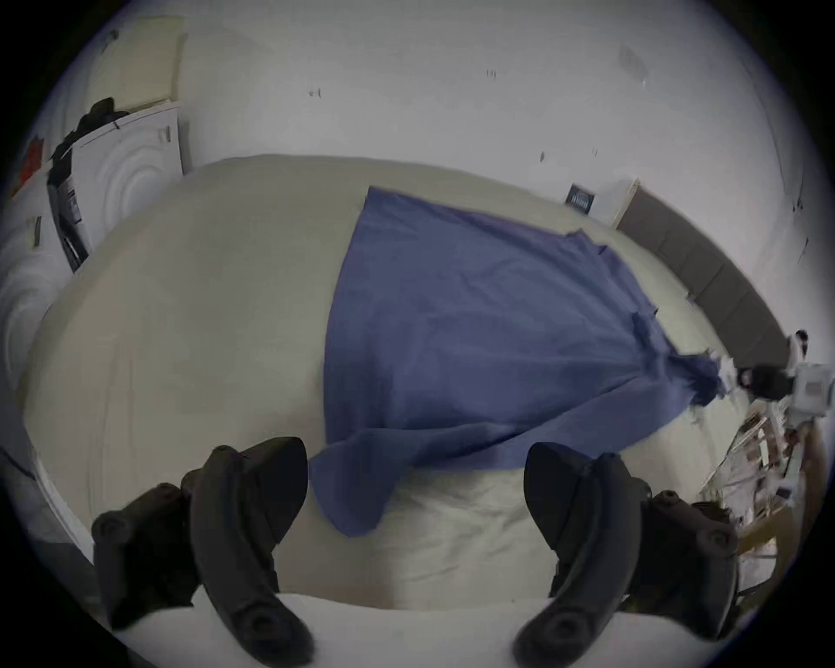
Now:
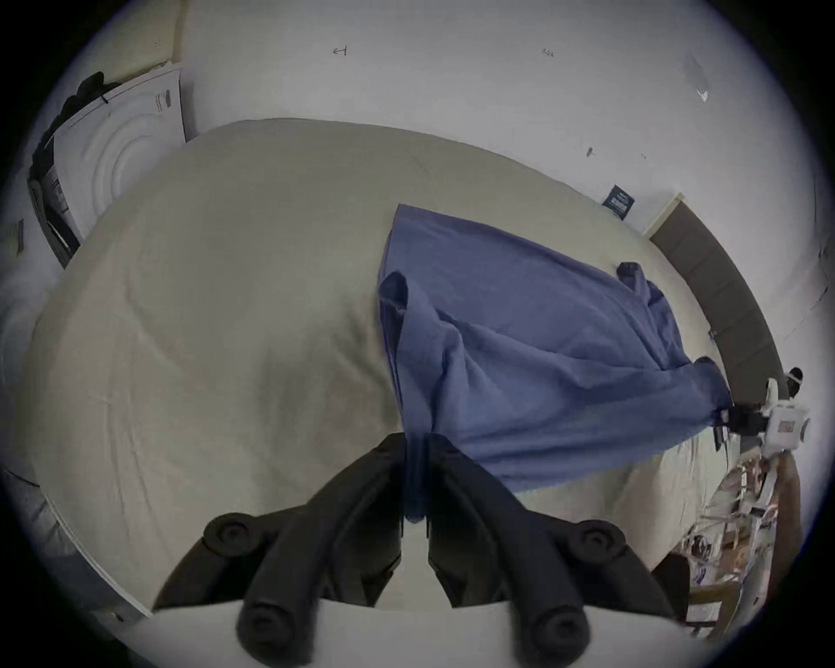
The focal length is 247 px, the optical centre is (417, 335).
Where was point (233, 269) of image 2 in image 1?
[234, 247]
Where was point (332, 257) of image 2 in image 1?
[315, 235]
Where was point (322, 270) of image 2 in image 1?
[308, 242]
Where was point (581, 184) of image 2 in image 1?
[540, 188]
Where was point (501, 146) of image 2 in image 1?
[461, 164]
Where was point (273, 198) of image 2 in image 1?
[265, 205]
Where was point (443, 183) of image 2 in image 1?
[407, 190]
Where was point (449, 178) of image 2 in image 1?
[413, 187]
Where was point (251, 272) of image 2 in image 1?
[249, 248]
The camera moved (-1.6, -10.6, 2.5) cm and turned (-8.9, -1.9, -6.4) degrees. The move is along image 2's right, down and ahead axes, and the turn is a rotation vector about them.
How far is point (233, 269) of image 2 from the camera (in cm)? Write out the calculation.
Match in image 1: (234, 247)
Lens distortion: too large to triangulate
Estimated depth ~ 21.2 cm
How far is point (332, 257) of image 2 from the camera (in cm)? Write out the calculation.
Match in image 1: (315, 235)
Lens distortion: too large to triangulate
Estimated depth ~ 24.9 cm
